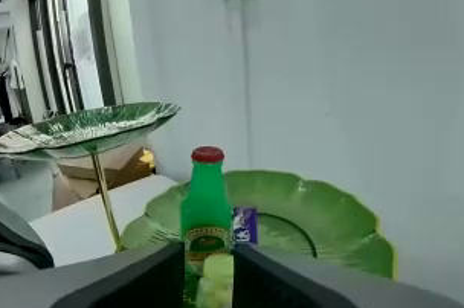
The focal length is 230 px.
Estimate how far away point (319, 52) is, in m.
0.360
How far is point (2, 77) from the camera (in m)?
2.824
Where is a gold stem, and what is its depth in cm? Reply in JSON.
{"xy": [98, 168], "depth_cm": 21.4}
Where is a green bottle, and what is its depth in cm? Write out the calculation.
Position in the image: (206, 212)
Edge pixels: (180, 224), (231, 224)
Apparent size = 231 - 180 = 51 px
Real size ~ 3.3 cm
Distance = focal length * real size / apparent size = 230 * 3.3 / 51 = 14.9 cm
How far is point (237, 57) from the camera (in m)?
0.474
